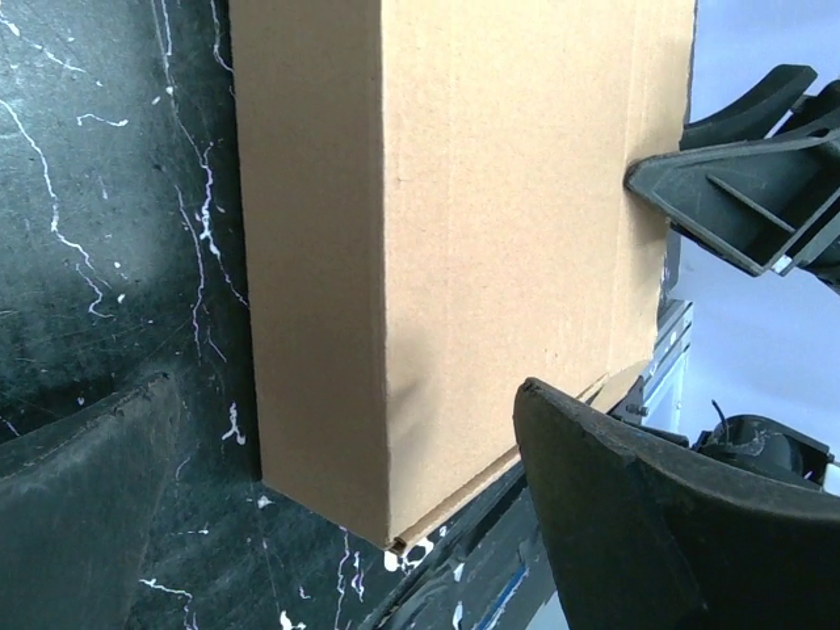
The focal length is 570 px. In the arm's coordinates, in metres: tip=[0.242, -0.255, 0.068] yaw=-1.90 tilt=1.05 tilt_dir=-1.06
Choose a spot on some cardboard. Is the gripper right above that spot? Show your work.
Cardboard: at (450, 121)
Spot straight below the gripper: (220, 355)
Error right in the image ≈ 0.036 m
Error up in the image ≈ 0.070 m
Image right, in the arm's axes = (cos(yaw), sin(yaw)) = (cos(-1.90), sin(-1.90)) = (-0.323, -0.946)
Image up, in the arm's axes = (-sin(yaw), cos(yaw)) = (0.946, -0.323)
Move = error right · image right + error up · image up = 0.036 · (-0.323, -0.946) + 0.070 · (0.946, -0.323) = (0.055, -0.057) m
Target = tip + move = (0.242, -0.255) + (0.055, -0.057) = (0.297, -0.312) m
Distance to move = √(0.055² + (-0.057)²) = 0.079 m
Lined up (within 0.02 m)? 0.079 ≥ 0.02, so no
